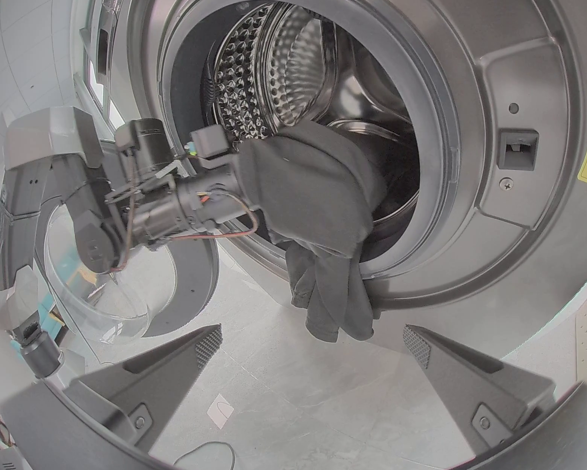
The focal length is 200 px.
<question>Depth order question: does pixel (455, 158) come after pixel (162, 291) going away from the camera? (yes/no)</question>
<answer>no</answer>
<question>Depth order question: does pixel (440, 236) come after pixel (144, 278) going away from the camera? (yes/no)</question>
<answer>no</answer>
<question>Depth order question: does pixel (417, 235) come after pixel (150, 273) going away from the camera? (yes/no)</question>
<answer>no</answer>
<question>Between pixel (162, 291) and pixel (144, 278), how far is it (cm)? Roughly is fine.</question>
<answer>I get 5 centimetres.</answer>
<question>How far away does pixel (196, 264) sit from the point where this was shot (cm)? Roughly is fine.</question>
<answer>It's roughly 35 centimetres from the lens.</answer>
